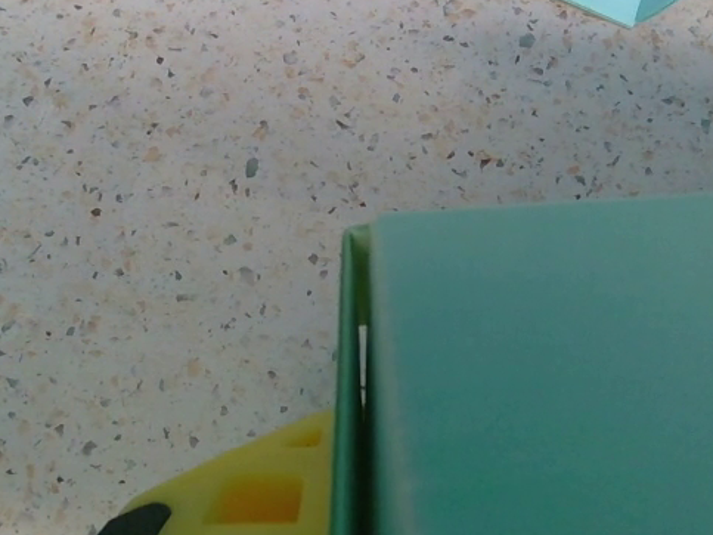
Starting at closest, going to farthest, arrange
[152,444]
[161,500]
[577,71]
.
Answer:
[161,500] → [152,444] → [577,71]

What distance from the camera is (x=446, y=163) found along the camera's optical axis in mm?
151

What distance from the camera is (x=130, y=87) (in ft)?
0.51

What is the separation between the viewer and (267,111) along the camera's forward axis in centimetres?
15.4

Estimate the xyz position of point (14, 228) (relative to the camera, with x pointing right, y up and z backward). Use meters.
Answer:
(-0.087, 0.010, -0.147)

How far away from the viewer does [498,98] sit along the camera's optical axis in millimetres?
155

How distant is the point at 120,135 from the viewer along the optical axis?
0.499ft

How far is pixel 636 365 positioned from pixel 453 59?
10.8 cm

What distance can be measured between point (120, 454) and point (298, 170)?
3.18 inches

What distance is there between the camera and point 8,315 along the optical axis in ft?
0.47

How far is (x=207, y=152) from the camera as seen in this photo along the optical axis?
0.496 ft

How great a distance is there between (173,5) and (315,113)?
0.05 meters

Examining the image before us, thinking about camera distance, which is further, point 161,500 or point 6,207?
point 6,207

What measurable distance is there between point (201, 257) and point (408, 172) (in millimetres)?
58

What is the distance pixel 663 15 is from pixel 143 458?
0.18 m

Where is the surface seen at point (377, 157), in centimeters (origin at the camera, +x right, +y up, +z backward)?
(0.6, 2.9, -15.1)

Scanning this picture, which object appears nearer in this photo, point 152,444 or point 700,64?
point 152,444

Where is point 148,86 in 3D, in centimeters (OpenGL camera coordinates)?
(-5.7, 4.9, -15.5)

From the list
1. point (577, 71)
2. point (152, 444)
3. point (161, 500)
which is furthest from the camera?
point (577, 71)

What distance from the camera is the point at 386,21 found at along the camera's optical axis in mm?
159

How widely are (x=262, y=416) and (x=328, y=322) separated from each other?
0.03 m

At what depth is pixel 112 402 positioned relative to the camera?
13.9 centimetres
